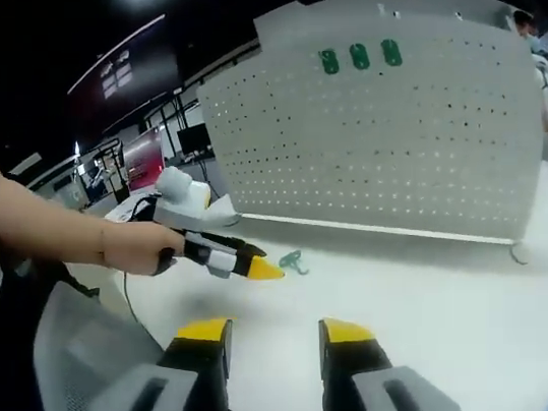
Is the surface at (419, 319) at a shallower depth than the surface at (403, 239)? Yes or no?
Yes.
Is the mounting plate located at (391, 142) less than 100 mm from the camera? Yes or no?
No.
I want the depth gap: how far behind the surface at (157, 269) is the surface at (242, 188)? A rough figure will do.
About 305 mm.
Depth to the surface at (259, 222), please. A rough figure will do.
About 540 mm.
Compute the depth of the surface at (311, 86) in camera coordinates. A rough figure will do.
About 323 mm.
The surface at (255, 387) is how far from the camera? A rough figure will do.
About 173 mm.
